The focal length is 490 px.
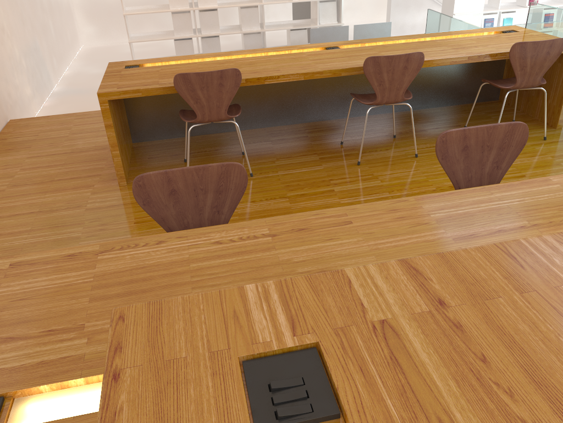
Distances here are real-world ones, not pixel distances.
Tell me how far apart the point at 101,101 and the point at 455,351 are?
271cm

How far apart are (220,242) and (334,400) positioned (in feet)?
3.15

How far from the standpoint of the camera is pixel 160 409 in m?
0.49

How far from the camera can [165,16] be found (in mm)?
9973

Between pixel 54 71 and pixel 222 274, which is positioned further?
pixel 54 71

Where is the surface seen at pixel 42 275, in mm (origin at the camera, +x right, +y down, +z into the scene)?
(-645, 172, 1317)

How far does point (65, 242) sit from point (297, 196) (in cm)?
130

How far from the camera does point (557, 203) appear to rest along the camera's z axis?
1524 mm

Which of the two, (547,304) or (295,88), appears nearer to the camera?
(547,304)

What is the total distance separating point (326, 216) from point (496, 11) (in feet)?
22.5

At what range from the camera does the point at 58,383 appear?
100 cm

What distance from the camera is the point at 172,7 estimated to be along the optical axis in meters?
6.19

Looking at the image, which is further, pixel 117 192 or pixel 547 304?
pixel 117 192

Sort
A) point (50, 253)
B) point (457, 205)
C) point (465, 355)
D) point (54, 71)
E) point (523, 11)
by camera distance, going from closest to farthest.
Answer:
point (465, 355), point (50, 253), point (457, 205), point (54, 71), point (523, 11)

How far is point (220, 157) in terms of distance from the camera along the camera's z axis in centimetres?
343

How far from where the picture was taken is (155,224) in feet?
8.80

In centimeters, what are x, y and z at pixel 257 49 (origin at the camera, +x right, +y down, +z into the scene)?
(-18, -118, 358)

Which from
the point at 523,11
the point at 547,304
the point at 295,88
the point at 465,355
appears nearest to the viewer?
the point at 465,355

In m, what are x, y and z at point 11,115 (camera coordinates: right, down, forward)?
(-2.98, -1.06, 5.39)

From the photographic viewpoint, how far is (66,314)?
1.18m

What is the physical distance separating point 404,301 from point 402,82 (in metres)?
2.65

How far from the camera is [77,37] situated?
956 centimetres

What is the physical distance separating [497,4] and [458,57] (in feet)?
15.9
